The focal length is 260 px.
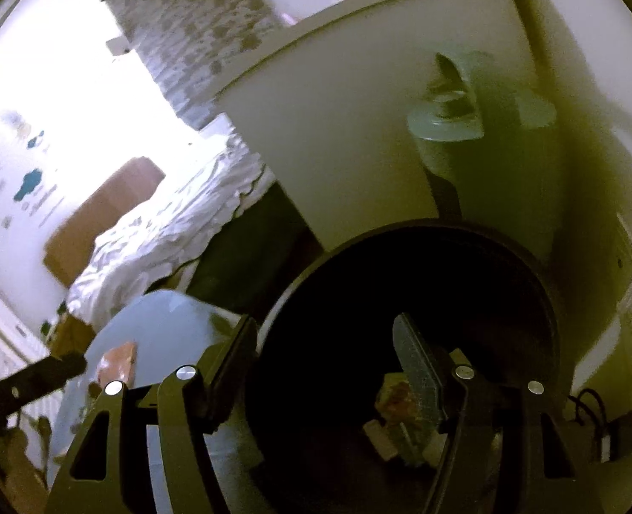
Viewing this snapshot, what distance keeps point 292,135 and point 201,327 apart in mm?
391

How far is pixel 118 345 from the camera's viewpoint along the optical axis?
11.52 inches

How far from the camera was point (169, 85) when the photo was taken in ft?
5.26

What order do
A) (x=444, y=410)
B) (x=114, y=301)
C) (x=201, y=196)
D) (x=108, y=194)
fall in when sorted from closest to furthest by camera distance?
(x=444, y=410), (x=114, y=301), (x=201, y=196), (x=108, y=194)

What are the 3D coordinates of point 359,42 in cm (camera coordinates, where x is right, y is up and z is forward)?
(6.3, 32.1, 29.4)

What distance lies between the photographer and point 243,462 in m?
0.12

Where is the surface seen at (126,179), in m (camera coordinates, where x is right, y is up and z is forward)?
(-1.964, 0.797, 2.123)

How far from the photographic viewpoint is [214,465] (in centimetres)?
11.2

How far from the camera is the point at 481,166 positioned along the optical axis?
19.0cm

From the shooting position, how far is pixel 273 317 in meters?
0.26

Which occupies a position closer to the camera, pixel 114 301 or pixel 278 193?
pixel 114 301

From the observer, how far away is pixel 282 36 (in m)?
0.31

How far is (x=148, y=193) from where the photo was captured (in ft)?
7.59

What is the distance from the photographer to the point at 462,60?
0.15m

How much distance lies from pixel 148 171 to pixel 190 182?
1150 millimetres

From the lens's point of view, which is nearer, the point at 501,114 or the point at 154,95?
the point at 501,114

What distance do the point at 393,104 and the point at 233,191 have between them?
2.112 feet

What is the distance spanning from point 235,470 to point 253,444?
25 millimetres

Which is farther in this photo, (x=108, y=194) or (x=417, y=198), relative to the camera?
(x=108, y=194)

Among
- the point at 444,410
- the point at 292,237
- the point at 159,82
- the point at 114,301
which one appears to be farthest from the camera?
the point at 159,82

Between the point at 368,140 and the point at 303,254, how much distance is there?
0.60 metres

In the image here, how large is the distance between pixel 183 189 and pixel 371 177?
1.68 meters

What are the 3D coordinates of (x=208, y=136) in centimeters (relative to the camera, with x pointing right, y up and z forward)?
(-91.8, 101.9, 194.6)
